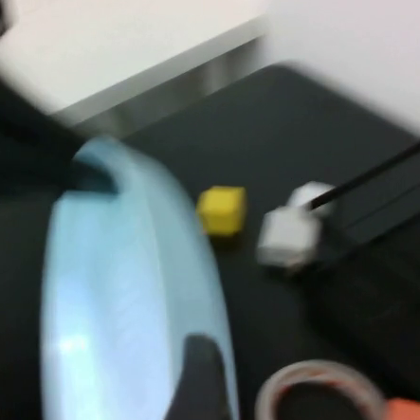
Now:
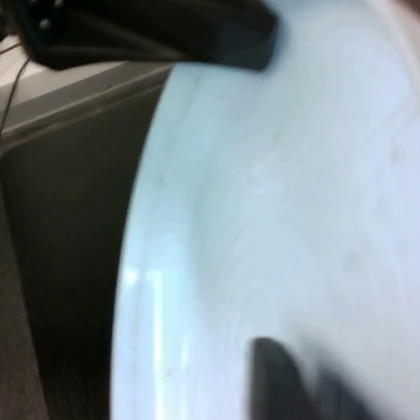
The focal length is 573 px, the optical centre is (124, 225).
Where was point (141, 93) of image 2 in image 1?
hidden
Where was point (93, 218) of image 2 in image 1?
[10, 294]
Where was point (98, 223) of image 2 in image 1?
[15, 298]
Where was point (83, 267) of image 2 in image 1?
[5, 343]
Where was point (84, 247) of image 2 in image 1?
[4, 324]
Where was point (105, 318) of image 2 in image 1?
[30, 389]
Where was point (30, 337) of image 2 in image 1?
out of view
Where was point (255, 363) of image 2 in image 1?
on the gripper
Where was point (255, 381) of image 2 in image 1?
on the gripper
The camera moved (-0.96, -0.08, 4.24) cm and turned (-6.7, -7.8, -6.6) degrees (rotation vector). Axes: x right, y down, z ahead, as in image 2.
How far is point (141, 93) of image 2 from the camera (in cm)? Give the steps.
Match in image 1: hidden, so can't triangulate
Depth by eye ~ 71.5 cm
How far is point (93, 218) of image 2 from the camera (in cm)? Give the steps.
Match in image 1: (10, 294)
Lens distortion: small
Corrected for the turn = (10, 294) rotated by (6.7, 7.8, 6.6) degrees = (87, 217)
Shift in x = 87 - 93 = -6 px, too small to triangulate
Depth by eye ~ 60.2 cm
